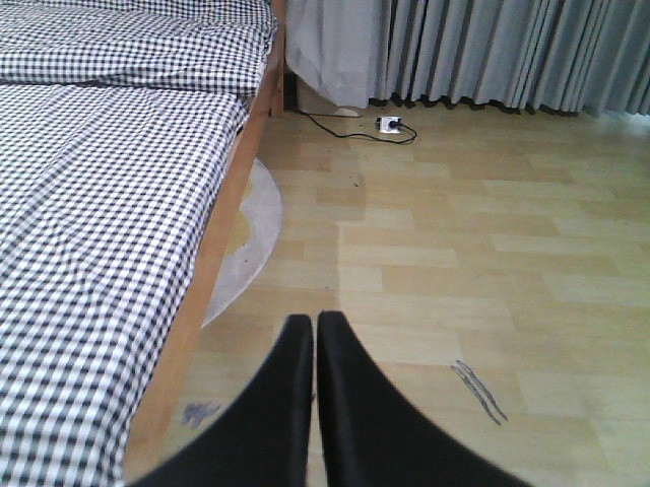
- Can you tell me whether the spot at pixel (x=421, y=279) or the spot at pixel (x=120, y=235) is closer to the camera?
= spot at pixel (x=120, y=235)
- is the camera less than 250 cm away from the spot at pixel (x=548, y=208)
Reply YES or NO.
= YES
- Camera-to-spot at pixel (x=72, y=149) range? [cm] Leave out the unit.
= 109
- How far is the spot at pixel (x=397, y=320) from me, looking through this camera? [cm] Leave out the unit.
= 141
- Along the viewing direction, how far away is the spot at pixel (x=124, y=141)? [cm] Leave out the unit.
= 113
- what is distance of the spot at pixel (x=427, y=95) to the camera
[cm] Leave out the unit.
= 268
